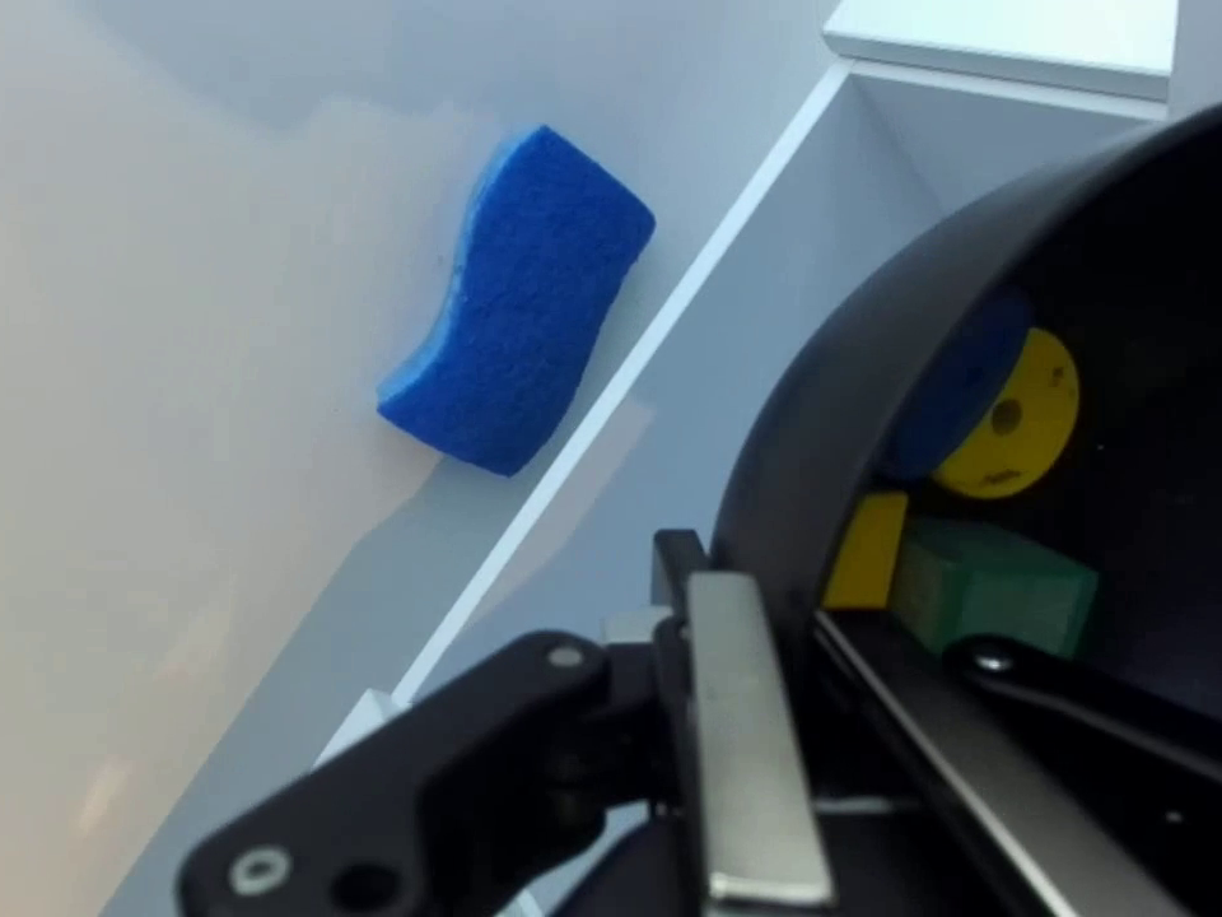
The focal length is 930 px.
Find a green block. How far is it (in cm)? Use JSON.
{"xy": [984, 583], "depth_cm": 16.6}
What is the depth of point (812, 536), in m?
0.12
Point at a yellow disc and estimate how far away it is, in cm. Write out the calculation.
Position in the image: (1007, 454)
Endpoints: (973, 497), (1070, 357)
Span in pixels = √((1070 - 973)² + (497 - 357)²) = 170 px
Real span ≈ 3.2 cm
Distance from the camera = focal length × real span / span in pixels = 930 × 3.2 / 170 = 17.5 cm
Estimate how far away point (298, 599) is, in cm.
34.9
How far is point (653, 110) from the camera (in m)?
0.33
